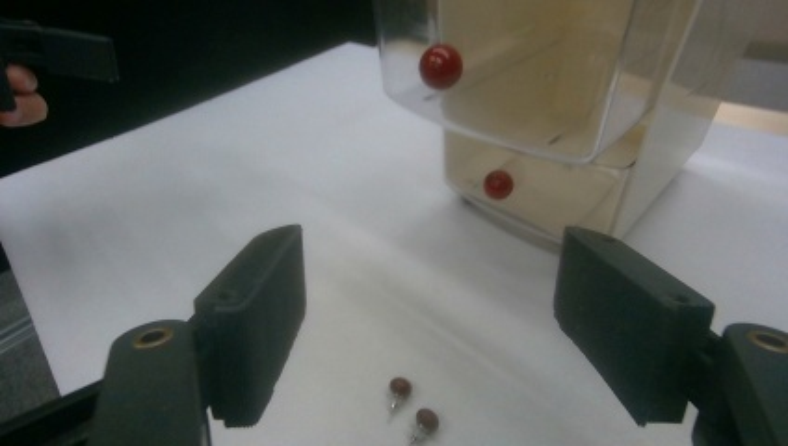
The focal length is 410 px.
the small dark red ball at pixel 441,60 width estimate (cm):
1.6
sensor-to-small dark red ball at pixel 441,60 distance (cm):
15.6
